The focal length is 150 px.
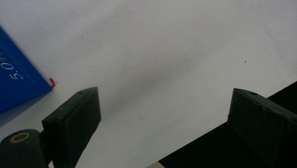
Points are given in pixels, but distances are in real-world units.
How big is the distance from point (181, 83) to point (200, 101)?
0.105 feet

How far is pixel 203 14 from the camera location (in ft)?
0.506

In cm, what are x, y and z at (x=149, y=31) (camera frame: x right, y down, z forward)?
(0.1, -5.4, 15.5)

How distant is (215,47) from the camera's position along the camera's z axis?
0.162 m

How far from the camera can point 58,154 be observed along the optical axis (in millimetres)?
63

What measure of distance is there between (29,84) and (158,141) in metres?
0.145

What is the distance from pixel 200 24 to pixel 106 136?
162 mm

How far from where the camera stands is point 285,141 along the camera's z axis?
5.9cm

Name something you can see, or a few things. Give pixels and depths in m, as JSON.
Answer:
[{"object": "box", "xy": [17, 80], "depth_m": 0.125}]

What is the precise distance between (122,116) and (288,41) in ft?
0.663

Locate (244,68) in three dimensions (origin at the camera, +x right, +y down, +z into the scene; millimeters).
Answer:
(107, -18, 169)

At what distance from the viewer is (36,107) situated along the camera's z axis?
0.548 feet

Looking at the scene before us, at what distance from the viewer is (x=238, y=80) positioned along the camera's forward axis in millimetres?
172

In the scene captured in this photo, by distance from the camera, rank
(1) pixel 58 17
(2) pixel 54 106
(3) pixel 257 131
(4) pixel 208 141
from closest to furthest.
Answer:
(3) pixel 257 131, (1) pixel 58 17, (2) pixel 54 106, (4) pixel 208 141

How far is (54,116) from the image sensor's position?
0.210 feet

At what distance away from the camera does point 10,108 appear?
0.355ft

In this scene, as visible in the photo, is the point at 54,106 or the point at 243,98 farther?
the point at 54,106
